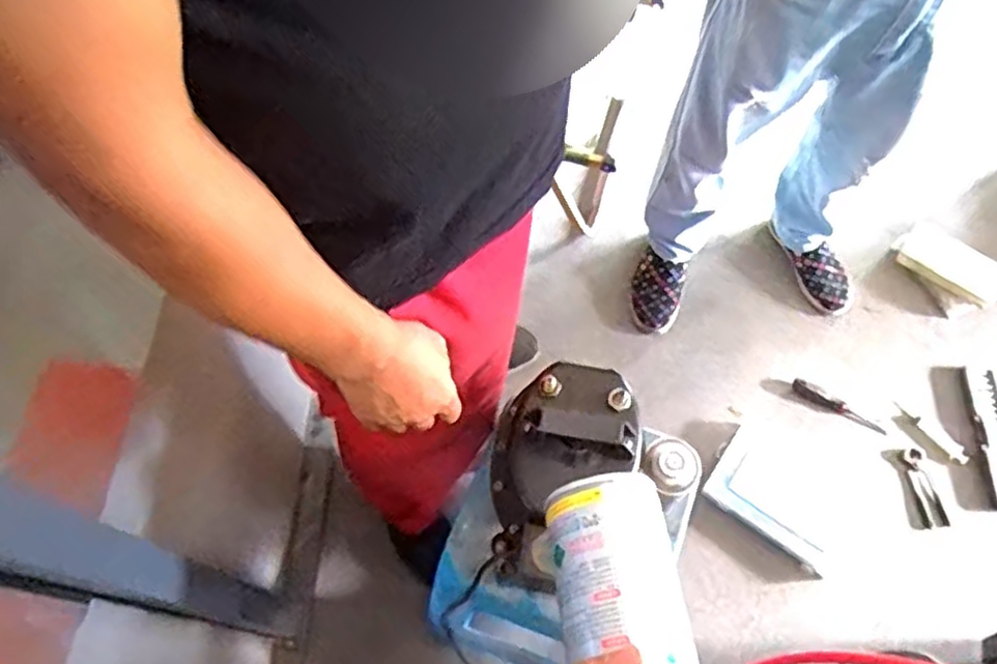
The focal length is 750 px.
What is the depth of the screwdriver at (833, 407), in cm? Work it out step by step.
Edges: (791, 382), (886, 430)
Physical size across the line of sight ≈ 21.2 cm
Size in the image = √((886 − 791)² + (430 − 382)²) = 106 px
Depth = focal length × physical size ÷ size in the image = 750 × 21.2 ÷ 106 = 150.0 cm
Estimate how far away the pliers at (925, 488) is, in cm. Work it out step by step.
Edges: (910, 448), (938, 528)
Physical size across the line of sight ≈ 16.2 cm
Size in the image = √((938 − 910)² + (528 − 448)²) = 85 px
Depth = focal length × physical size ÷ size in the image = 750 × 16.2 ÷ 85 = 142.9 cm
